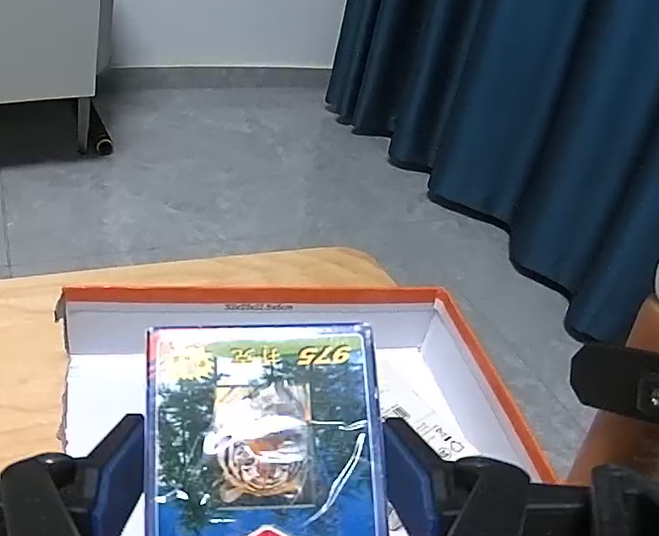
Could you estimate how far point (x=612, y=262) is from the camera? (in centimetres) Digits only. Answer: 107.8
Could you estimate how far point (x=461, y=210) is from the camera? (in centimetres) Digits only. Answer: 149.4
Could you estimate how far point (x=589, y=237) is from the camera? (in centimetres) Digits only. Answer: 117.3
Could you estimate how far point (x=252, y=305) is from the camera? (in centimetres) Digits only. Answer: 35.5
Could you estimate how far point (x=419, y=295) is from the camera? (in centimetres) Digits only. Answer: 38.8
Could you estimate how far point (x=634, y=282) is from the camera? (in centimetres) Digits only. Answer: 106.2
